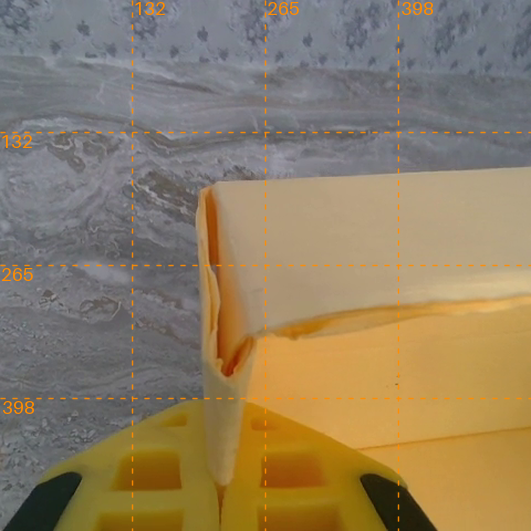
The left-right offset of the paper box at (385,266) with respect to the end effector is 23 mm to the right.
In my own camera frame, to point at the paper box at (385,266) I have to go up.
